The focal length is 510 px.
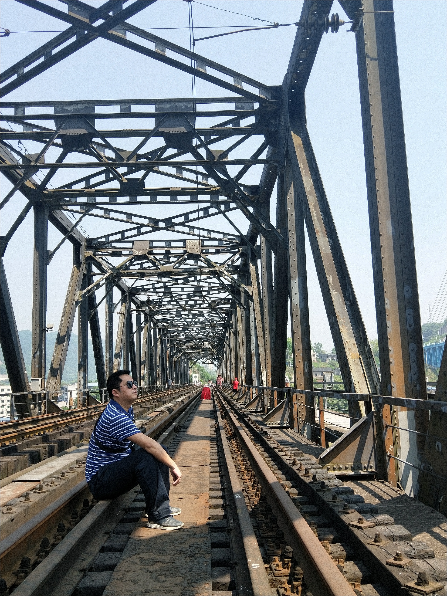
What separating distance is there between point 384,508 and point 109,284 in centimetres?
2145

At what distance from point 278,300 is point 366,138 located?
22.0 ft

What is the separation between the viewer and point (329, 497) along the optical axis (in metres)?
3.86

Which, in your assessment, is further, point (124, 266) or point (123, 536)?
point (124, 266)

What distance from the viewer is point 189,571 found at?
298cm

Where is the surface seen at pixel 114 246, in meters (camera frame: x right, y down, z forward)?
(-4.81, -2.26, 22.67)

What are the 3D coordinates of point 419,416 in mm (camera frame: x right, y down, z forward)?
(1700, 1029, 4473)

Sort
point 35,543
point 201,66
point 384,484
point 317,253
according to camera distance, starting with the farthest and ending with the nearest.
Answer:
point 201,66 → point 317,253 → point 384,484 → point 35,543

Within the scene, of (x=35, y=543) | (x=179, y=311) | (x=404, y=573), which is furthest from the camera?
(x=179, y=311)

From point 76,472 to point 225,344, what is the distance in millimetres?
48950

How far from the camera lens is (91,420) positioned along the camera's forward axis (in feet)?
43.6

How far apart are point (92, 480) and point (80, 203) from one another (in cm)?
1279

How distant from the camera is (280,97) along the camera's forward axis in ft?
37.3

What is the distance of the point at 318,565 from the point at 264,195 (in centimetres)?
1387

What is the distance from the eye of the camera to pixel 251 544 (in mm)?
2977

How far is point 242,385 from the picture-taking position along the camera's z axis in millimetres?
24547

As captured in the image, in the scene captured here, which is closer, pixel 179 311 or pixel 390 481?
pixel 390 481

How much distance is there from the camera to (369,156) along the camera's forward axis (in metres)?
5.24

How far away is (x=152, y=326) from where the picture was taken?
45375 millimetres

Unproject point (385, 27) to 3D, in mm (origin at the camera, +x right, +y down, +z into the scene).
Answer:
(1692, -2825, 5379)

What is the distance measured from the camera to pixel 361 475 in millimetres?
5051

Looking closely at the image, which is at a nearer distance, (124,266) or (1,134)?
(1,134)

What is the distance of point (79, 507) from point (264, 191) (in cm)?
1222
